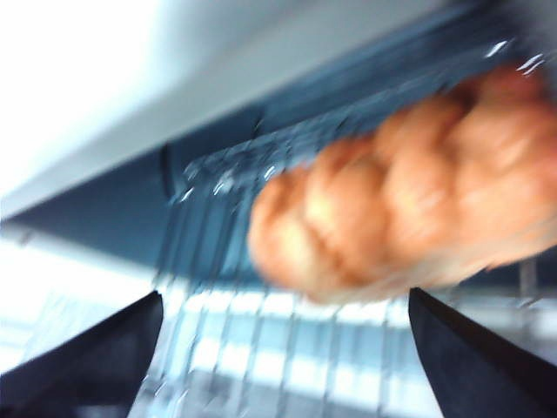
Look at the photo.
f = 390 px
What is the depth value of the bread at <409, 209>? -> The z-distance from the camera to the bread at <409, 209> is 10.7 cm.
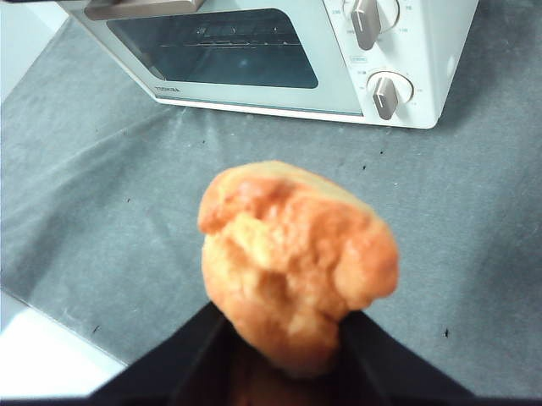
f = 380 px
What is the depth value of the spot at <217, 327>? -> The z-distance from the camera to the spot at <217, 327> is 9.0 cm.
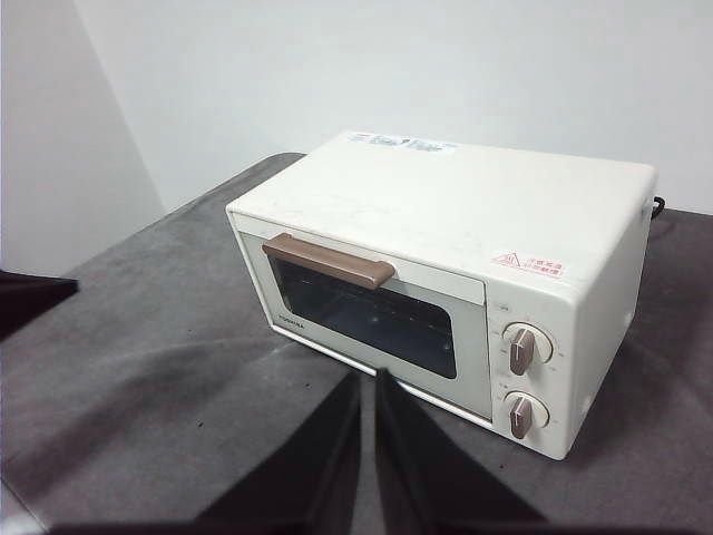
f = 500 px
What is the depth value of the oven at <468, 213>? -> The z-distance from the camera to the oven at <468, 213> is 43.3 cm.
